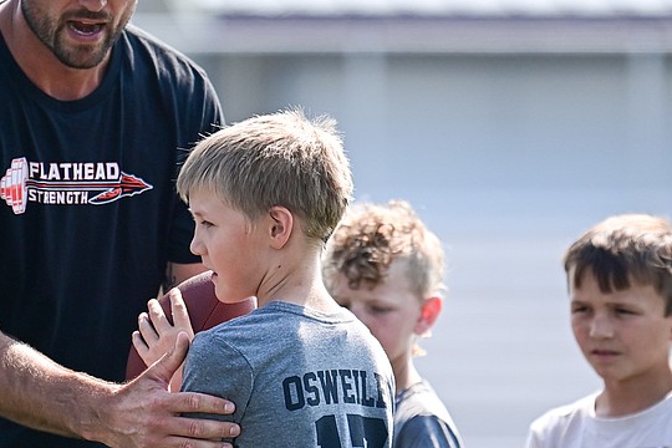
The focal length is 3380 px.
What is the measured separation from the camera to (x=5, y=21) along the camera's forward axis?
7.55m

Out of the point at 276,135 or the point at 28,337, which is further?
the point at 28,337

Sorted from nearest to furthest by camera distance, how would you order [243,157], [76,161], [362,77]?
[243,157] → [76,161] → [362,77]

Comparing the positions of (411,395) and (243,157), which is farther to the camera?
(411,395)

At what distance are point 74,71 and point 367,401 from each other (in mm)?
1739

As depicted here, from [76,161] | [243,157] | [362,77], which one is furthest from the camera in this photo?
[362,77]

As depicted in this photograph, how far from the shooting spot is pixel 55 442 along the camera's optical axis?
7471mm

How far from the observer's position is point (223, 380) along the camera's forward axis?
5.77 m

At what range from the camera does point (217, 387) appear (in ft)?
18.9

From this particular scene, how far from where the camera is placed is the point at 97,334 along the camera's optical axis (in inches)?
297

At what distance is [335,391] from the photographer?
587 centimetres

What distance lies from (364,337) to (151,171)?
1.69 meters

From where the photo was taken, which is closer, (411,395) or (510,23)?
(411,395)

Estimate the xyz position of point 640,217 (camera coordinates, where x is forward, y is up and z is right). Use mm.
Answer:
(8426, 17, 760)

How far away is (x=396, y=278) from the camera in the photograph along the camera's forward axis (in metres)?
7.87

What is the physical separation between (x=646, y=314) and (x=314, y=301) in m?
1.96

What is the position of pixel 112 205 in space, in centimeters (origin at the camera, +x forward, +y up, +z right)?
(753, 4, -50)

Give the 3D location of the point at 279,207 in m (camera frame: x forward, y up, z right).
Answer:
(5.94, 0.03, -0.10)

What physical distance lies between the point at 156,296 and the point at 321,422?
2071 mm

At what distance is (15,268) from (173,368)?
150 centimetres

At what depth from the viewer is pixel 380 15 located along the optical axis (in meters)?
30.0

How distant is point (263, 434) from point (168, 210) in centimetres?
211

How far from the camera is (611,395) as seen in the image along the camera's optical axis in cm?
805
